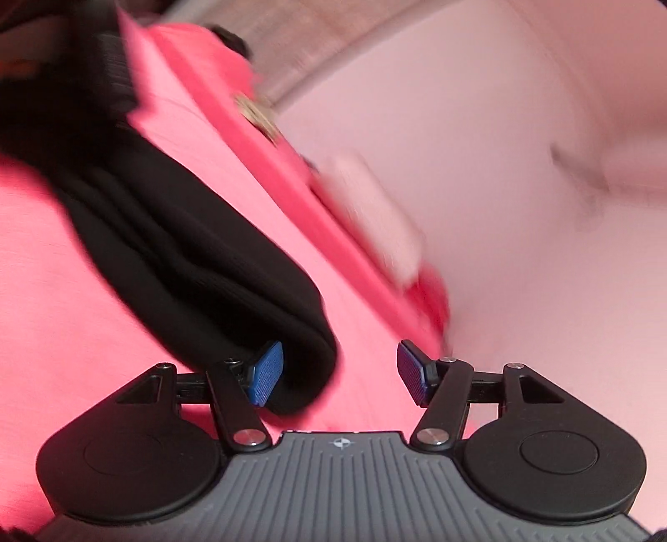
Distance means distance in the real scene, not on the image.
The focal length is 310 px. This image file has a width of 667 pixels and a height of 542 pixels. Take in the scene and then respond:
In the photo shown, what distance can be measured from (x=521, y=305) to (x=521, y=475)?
1454mm

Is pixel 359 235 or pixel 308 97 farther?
pixel 308 97

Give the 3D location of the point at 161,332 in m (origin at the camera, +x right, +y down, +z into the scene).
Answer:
(-0.085, 0.026, 0.131)

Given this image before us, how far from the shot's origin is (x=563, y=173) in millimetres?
1384

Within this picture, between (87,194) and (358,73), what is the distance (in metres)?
1.73

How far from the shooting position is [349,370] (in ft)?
1.09

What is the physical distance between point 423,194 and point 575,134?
1.09 m

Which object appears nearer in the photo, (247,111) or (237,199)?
(237,199)

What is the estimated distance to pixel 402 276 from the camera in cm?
108.8

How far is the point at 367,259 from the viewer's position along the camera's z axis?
1076 millimetres

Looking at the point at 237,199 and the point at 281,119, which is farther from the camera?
the point at 281,119

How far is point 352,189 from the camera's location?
104.2 cm

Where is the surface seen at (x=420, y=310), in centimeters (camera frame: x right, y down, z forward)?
(38.2, 14.6, 139.2)

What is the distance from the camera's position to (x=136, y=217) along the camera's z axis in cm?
13.3

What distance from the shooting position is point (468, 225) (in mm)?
1590

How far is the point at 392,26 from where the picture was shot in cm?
134.8

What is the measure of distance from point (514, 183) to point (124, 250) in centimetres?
181.5

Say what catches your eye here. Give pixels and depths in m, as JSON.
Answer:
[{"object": "pants", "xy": [187, 250], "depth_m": 0.141}]
